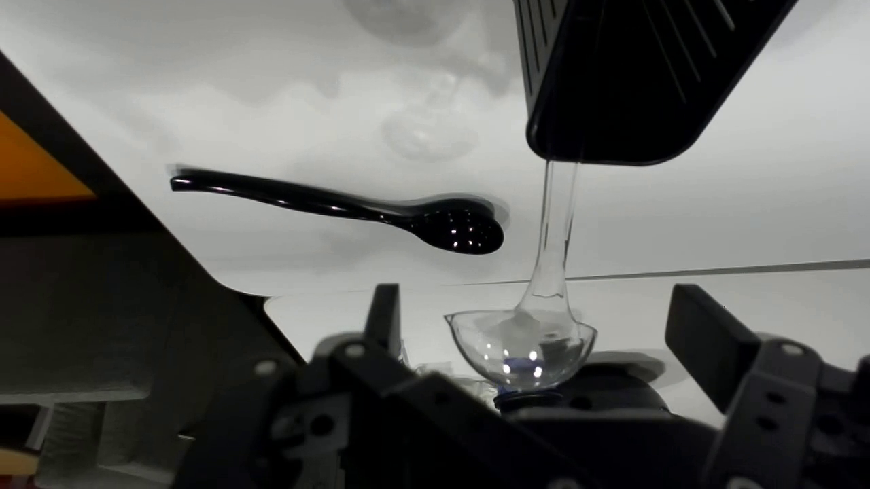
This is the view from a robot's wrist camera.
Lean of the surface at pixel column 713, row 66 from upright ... 4°
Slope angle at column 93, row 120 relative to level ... 0°
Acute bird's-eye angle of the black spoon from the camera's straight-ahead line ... 75°
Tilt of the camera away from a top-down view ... 58°
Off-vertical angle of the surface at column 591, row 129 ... 17°
